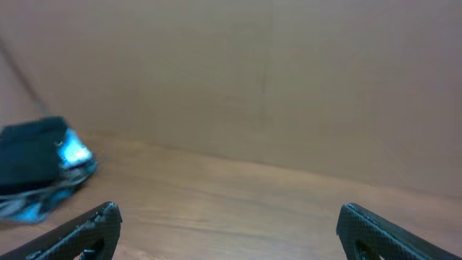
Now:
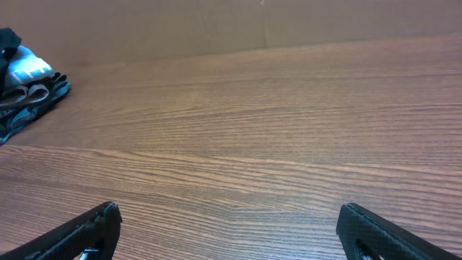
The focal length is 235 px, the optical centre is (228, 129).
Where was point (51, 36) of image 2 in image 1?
[86, 111]
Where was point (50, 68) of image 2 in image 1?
[89, 156]
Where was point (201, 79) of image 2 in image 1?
[208, 187]
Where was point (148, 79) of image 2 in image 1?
[164, 173]
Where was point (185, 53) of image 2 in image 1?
[196, 151]
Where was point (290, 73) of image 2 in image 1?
[275, 200]
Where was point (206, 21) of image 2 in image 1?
[218, 136]
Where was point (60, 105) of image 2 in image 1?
[89, 183]
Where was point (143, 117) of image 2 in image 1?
[161, 219]
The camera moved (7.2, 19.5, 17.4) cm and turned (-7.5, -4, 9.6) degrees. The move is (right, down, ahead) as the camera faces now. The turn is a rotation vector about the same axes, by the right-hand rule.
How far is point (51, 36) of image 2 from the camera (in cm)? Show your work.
In image 1: (86, 111)
Lens distortion: small
With the camera's turn undone = (86, 111) rotated by (7.5, 4, -9.6) degrees = (102, 103)
Shift in y = 103 − 36 = 67 px
Pixels from centre = 103 − 129 = -26 px
Depth = (focal length × move down − pixels from centre × move ahead) ÷ shift = (235 × 19.5 − (-26) × 17.4) ÷ 67 = (4582.5 − (-452.4)) ÷ 67 = 5034.9 ÷ 67 = 75.1 cm
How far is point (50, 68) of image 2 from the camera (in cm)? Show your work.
In image 1: (89, 156)
Lens distortion: small
With the camera's turn undone = (89, 156) rotated by (7.5, 4, -9.6) degrees = (115, 145)
Shift in y = 145 − 68 = 77 px
Pixels from centre = 145 − 129 = 16 px
Depth = (focal length × move down − pixels from centre × move ahead) ÷ shift = (235 × 19.5 − 16 × 17.4) ÷ 77 = (4582.5 − 278.4) ÷ 77 = 4304.1 ÷ 77 = 55.9 cm
